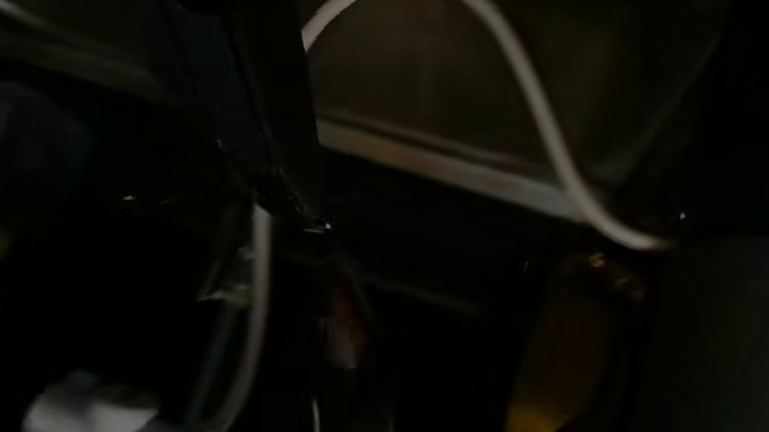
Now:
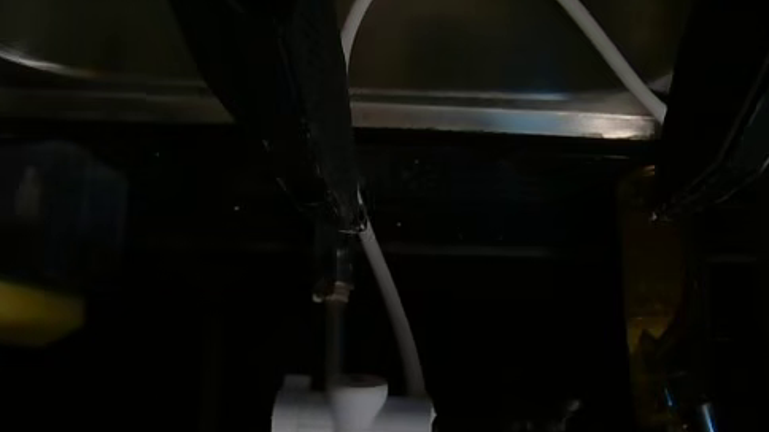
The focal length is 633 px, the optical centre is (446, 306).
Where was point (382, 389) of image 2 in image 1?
[147, 413]
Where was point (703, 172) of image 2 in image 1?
on the gripper
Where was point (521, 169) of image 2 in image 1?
[457, 220]
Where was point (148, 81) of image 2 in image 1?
[105, 49]
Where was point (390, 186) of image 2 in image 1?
[329, 202]
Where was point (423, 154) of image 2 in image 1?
[357, 181]
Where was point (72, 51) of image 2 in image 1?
[41, 4]
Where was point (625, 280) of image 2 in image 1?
[524, 363]
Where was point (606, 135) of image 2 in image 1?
[539, 209]
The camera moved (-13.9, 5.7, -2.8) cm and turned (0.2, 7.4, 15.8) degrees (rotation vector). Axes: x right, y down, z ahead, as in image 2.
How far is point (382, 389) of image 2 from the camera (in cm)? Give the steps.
In image 1: (147, 413)
Lens distortion: small
Without the rotation = (147, 413) rotated by (-0.2, -7.4, -15.8) degrees = (86, 517)
Parallax in x = 86 - 382 = -296 px
Pixels from centre = 86 - 446 = -360 px
Depth = (focal length × move right - pixels from centre × move ahead) / parallax = (633 × (-13.9) - (-360) × (-2.8)) / (-296) = (-8798.7 - 1008) / (-296) = -9806.7 / (-296) = 33.1 cm
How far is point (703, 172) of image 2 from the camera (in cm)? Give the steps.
In image 1: it moves with the camera, so can't triangulate
Depth ≈ 8.8 cm
